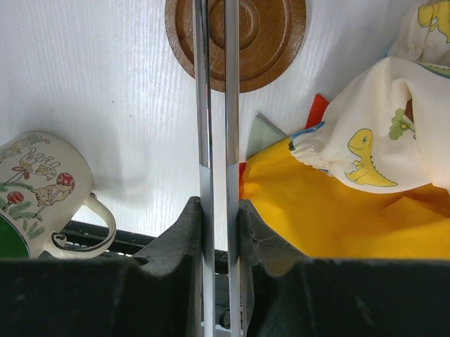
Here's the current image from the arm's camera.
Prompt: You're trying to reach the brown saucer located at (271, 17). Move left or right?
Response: Going by the photo, right.

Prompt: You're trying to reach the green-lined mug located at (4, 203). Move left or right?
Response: Going by the photo, left.

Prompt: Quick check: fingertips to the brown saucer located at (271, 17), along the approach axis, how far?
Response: 0.152 meters in the pointing direction.

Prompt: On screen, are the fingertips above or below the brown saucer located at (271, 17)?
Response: In the frame, the fingertips are below the brown saucer located at (271, 17).

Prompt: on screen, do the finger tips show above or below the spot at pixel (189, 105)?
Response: The finger tips appear below the spot at pixel (189, 105) in the photo.

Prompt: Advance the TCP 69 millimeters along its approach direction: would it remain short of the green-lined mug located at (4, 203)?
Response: no

